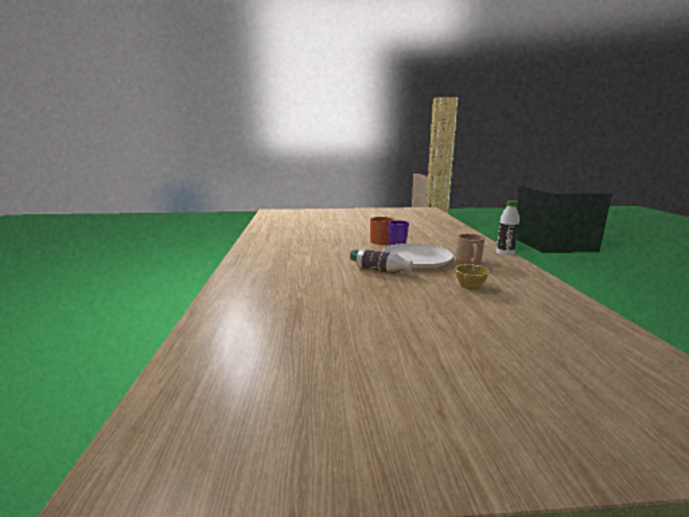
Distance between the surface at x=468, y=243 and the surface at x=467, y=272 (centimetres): 13.8 cm
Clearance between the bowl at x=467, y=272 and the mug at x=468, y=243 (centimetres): 9.0 cm
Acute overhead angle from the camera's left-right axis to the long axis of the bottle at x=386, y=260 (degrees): 27°
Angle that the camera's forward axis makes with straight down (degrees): 72°
